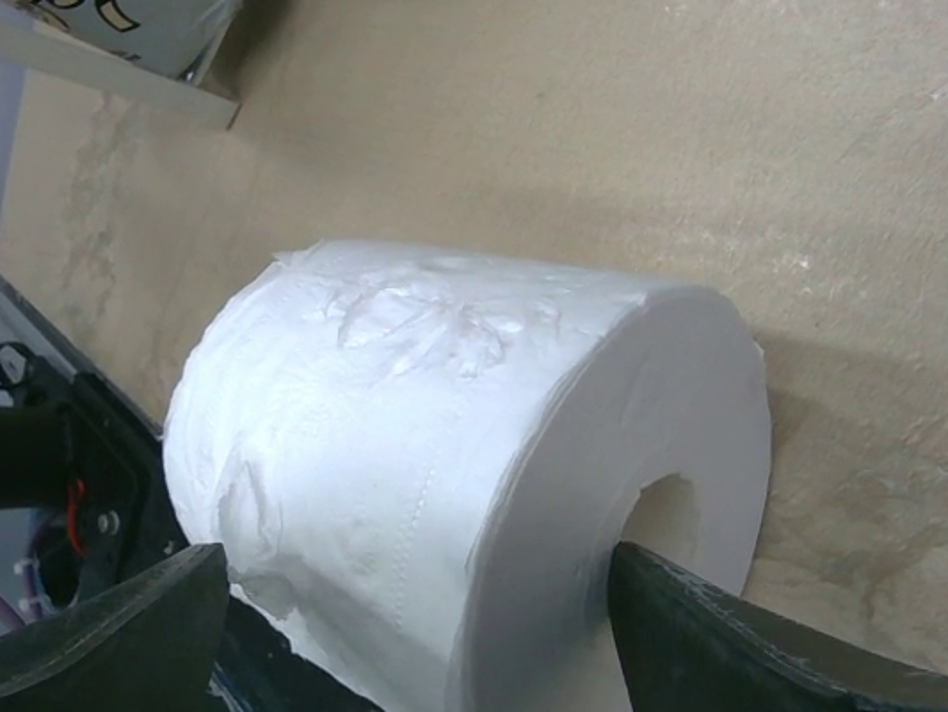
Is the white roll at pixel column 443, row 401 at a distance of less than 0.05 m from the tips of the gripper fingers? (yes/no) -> Yes
